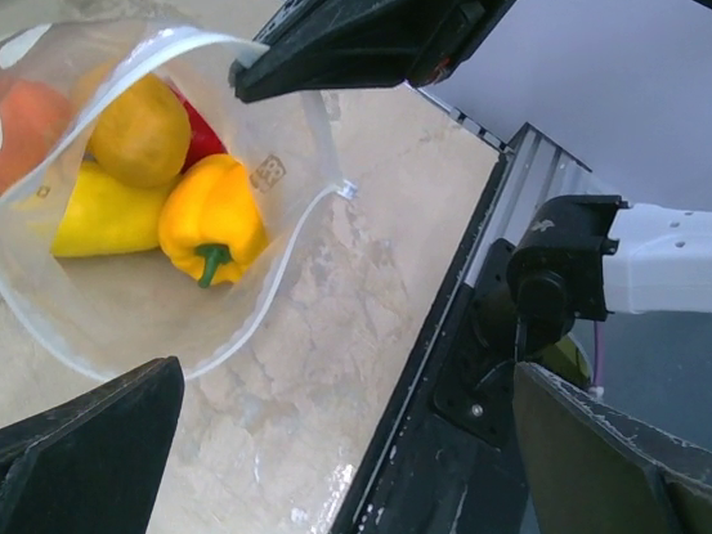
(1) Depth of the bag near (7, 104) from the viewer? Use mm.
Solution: 239 mm
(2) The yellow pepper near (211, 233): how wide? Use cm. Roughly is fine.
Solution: 6 cm
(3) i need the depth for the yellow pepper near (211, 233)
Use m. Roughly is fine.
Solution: 0.34 m
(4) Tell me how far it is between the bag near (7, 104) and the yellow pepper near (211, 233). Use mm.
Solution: 127 mm
